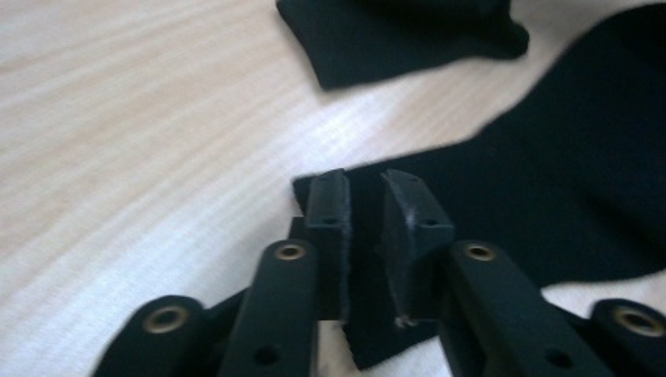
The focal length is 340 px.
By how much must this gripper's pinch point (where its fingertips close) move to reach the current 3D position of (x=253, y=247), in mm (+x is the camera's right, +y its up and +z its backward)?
(-41, -15, -20)

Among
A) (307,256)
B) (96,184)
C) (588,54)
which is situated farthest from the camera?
(588,54)

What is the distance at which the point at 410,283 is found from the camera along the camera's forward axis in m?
0.07

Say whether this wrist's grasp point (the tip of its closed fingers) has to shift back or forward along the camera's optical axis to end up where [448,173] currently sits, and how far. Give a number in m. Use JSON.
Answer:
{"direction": "forward", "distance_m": 0.040}

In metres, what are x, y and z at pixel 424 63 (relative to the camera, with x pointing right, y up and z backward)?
(0.051, 0.070, -0.189)

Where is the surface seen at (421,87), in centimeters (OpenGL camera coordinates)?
(4.7, 5.4, -18.1)

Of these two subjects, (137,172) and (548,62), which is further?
(548,62)

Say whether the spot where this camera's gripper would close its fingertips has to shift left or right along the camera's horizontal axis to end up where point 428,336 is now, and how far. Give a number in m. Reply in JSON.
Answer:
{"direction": "right", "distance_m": 0.022}

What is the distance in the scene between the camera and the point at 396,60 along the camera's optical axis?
0.19m

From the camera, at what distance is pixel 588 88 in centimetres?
18.5

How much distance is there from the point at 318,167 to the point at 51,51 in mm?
151

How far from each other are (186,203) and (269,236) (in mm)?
37

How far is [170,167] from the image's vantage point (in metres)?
0.15

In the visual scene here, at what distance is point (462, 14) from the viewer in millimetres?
189

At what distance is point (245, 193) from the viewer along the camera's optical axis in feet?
0.47

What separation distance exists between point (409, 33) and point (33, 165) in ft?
0.64

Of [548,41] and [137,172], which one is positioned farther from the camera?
[548,41]

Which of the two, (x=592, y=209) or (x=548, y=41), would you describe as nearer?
(x=592, y=209)

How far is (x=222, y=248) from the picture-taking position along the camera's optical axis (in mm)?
132

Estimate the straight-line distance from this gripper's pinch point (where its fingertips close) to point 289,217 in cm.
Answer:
3.9

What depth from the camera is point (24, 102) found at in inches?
6.14

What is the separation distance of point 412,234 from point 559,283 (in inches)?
4.04

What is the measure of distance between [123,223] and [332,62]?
0.12 m

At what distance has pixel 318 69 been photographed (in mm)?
178

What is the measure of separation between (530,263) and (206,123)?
15.3 cm

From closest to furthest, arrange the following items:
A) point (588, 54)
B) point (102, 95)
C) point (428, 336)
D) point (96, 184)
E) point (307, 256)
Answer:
point (307, 256) < point (428, 336) < point (96, 184) < point (102, 95) < point (588, 54)

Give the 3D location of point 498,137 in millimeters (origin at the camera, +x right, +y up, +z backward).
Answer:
(81, 25, -166)
